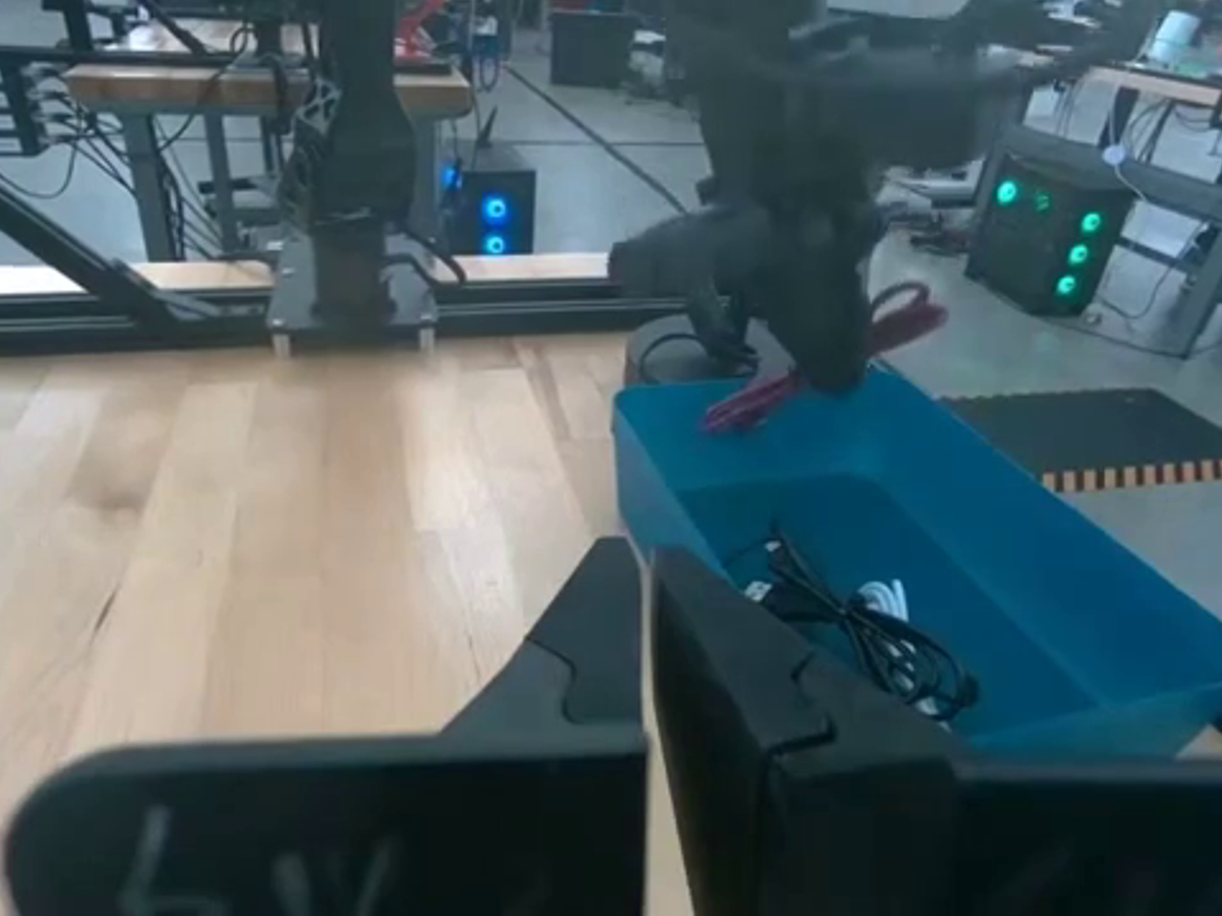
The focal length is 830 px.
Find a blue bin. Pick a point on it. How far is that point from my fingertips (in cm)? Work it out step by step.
Where the fingertips would meet: at (664, 590), depth ≈ 10.9 cm
Blue bin: at (1113, 669), depth ≈ 36.6 cm
Ahead = object depth - fingertip depth = 36.6 - 10.9 = 25.7 cm
Right of the fingertips ≈ 22.5 cm
Down from the fingertips ≈ 8.0 cm
Distance = sqrt(ahead^2 + right^2 + down^2) = sqrt(25.7^2 + 22.5^2 + 8.0^2) = 35.1 cm
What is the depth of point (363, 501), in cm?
47.1
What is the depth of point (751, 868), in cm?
6.4
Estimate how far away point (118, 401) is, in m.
0.548
